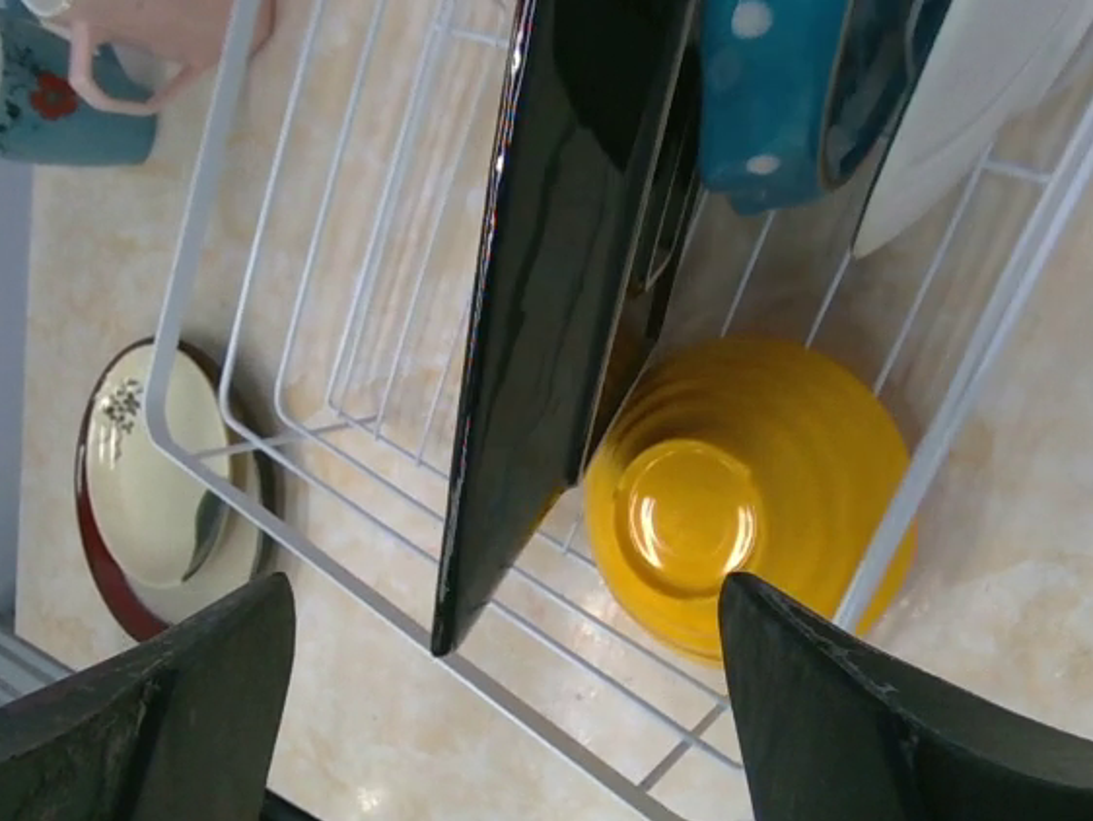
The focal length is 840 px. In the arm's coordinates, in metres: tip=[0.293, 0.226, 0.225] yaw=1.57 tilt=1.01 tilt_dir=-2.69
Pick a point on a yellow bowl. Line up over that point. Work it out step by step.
Yellow bowl: pixel (749, 462)
Where the gripper would land: (761, 540)
Offset right in the picture ≈ -0.005 m
Offset up in the picture ≈ 0.024 m
Picture right, in the arm's axes = (cos(yaw), sin(yaw)) = (cos(1.57), sin(1.57)) = (0.001, 1.000)
Picture up, in the arm's axes = (-sin(yaw), cos(yaw)) = (-1.000, 0.001)
Move = offset right × picture right + offset up × picture up = -0.005 × (0.001, 1.000) + 0.024 × (-1.000, 0.001) = (-0.024, -0.005) m
Goal = tip + move = (0.293, 0.226) + (-0.024, -0.005) = (0.269, 0.221) m
Length of the move = √((-0.024)² + (-0.005)²) = 0.025 m
Lined up before moving (within 0.02 m)? 0.025 ≥ 0.02, so no
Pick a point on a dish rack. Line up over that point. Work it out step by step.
Dish rack: pixel (372, 160)
Where the gripper would land: (761, 540)
Offset right in the picture ≈ -0.233 m
Offset up in the picture ≈ 0.185 m
Picture right, in the arm's axes = (cos(yaw), sin(yaw)) = (cos(1.57), sin(1.57)) = (0.001, 1.000)
Picture up, in the arm's axes = (-sin(yaw), cos(yaw)) = (-1.000, 0.001)
Move = offset right × picture right + offset up × picture up = -0.233 × (0.001, 1.000) + 0.185 × (-1.000, 0.001) = (-0.185, -0.233) m
Goal = tip + move = (0.293, 0.226) + (-0.185, -0.233) = (0.108, -0.007) m
Length of the move = √((-0.185)² + (-0.233)²) = 0.298 m
Lined up before moving (within 0.02 m)? 0.298 ≥ 0.02, so no
